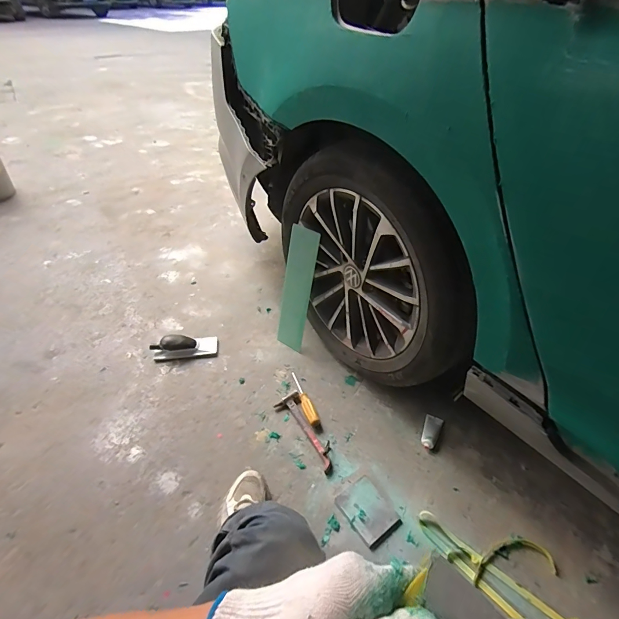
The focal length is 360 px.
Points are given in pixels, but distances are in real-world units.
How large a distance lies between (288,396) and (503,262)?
0.66 metres

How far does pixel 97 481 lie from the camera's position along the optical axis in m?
0.86

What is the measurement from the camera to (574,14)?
1.386 ft

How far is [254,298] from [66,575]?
901 millimetres

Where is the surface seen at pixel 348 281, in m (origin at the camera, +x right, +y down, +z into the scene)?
(0.103, -0.073, 0.969)

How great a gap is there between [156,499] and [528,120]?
100.1 cm

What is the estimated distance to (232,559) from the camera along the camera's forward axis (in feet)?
1.19

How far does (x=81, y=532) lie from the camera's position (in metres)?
0.78

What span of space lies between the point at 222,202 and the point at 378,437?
143.5cm

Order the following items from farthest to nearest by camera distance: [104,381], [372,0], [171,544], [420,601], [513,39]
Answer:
[104,381] > [171,544] > [372,0] > [513,39] > [420,601]

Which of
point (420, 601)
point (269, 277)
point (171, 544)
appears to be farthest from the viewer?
point (269, 277)

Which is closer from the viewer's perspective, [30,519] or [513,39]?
[513,39]

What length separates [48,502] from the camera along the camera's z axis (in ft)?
2.70

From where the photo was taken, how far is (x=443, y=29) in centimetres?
52.3

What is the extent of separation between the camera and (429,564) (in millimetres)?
224

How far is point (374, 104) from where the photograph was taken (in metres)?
0.63

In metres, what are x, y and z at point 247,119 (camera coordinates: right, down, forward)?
(-0.184, -0.563, 1.073)

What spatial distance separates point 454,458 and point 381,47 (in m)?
0.89

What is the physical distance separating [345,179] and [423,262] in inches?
10.12

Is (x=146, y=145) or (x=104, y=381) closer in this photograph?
(x=104, y=381)

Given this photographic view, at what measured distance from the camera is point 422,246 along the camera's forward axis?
71.3 cm

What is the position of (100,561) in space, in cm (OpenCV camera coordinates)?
(-43.2, 52.0, 75.0)

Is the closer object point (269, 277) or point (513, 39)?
point (513, 39)
